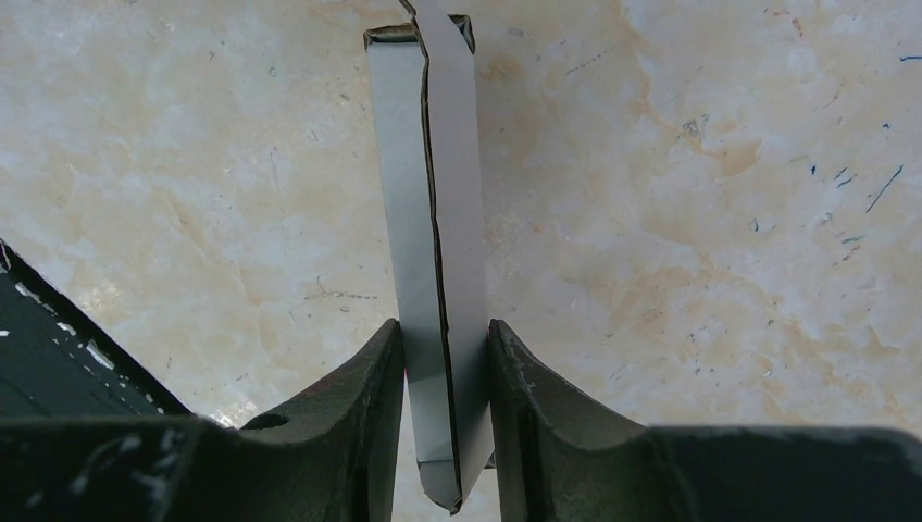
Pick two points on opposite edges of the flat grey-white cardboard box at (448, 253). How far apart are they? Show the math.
Real size ≈ 2.4 cm
Endpoints: (393, 261), (482, 249)
Apparent size = sqrt((482 - 393)^2 + (261 - 249)^2) = 90 px
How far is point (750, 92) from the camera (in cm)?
19.8
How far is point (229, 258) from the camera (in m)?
0.203
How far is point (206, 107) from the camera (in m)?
0.183
